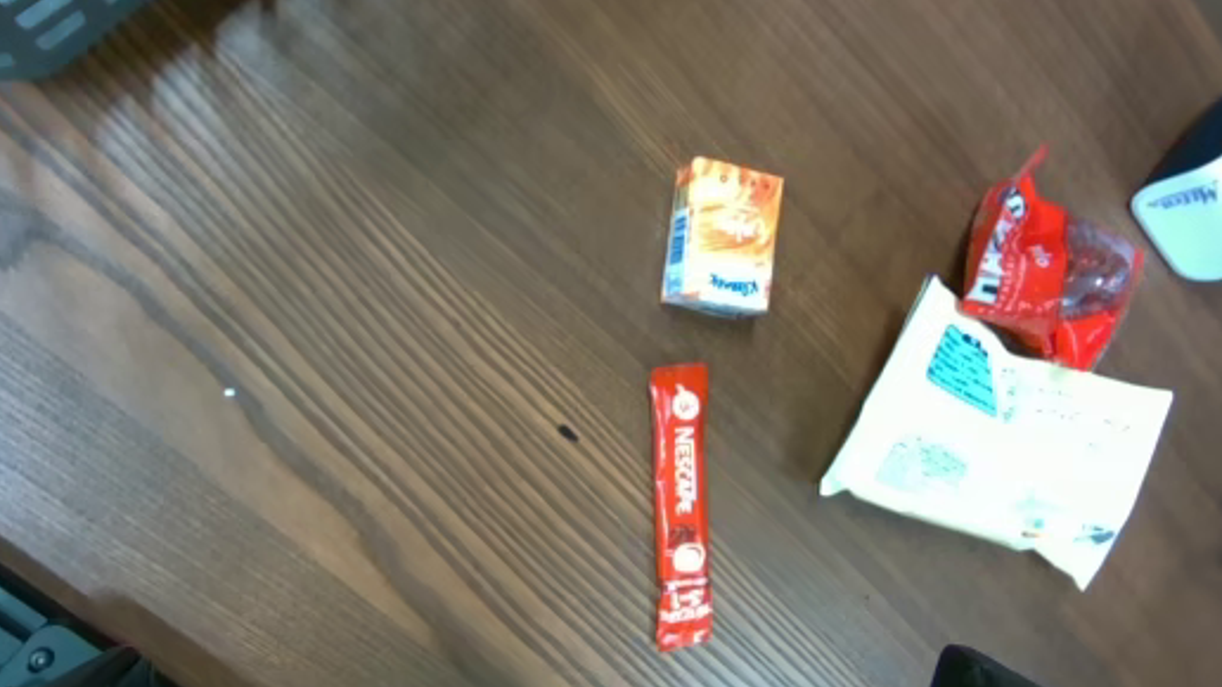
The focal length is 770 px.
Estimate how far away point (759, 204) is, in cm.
40.1
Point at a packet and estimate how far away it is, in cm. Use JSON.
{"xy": [1055, 271], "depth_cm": 44.5}
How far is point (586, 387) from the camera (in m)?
0.408
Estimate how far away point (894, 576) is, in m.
0.472
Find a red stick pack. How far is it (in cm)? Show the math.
Position in the image: (680, 382)
Edge pixels: (679, 365), (684, 645)
Size in the image = √((684 - 679)² + (645 - 365)²) = 280 px
True size ≈ 15.5 cm
Distance = focal length × true size / size in the image = 770 × 15.5 / 280 = 42.6 cm
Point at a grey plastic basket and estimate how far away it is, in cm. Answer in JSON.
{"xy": [8, 34], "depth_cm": 27.0}
